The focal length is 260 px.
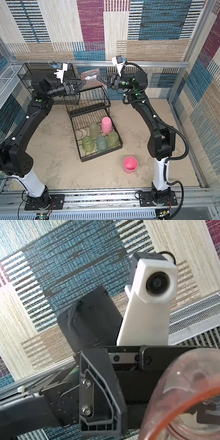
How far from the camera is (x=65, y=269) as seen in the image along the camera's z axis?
2.331ft

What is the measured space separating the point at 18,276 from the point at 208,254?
1.693 feet

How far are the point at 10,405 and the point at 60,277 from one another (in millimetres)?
409

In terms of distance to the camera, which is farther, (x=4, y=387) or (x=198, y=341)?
(x=4, y=387)

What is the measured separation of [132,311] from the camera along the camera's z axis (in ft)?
0.773

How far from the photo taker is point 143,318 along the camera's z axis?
0.236m

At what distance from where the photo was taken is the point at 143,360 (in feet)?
0.760

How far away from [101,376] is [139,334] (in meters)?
0.074

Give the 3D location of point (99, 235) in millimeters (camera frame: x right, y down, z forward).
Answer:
(-23, -231, 674)

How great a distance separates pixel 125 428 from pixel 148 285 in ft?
0.369

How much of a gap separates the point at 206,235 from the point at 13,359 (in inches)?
25.04

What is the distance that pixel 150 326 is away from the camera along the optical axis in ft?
0.781

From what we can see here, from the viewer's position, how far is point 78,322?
1.015ft

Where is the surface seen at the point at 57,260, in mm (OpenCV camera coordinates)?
(-138, -176, 709)

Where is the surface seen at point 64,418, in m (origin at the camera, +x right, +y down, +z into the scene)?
(-0.057, 0.107, 0.346)

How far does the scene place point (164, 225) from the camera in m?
0.641

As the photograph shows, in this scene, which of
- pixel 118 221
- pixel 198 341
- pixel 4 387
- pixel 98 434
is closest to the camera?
pixel 98 434

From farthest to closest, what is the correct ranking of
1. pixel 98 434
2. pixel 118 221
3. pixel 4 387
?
pixel 4 387, pixel 118 221, pixel 98 434

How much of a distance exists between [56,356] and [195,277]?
1.460 ft

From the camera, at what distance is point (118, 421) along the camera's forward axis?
0.511 ft

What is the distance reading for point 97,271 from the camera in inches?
27.51

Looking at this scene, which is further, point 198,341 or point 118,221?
point 198,341
